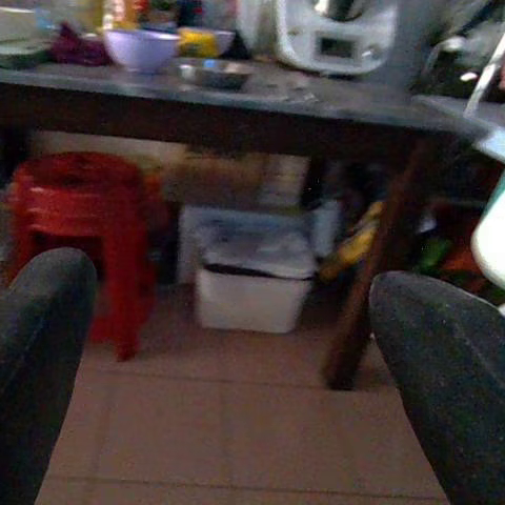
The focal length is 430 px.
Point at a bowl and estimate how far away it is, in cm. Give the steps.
Location: (142, 52)
Opposite edges: (106, 47), (174, 55)
Size in the image = √((174 − 106)² + (55 − 47)²) = 68 px
Real size ≈ 12.6 cm
Distance from the camera = focal length × real size / size in the image = 430 × 12.6 / 68 = 79.7 cm
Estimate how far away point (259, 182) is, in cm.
129.5
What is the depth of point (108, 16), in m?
1.130
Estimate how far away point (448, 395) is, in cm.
7.1
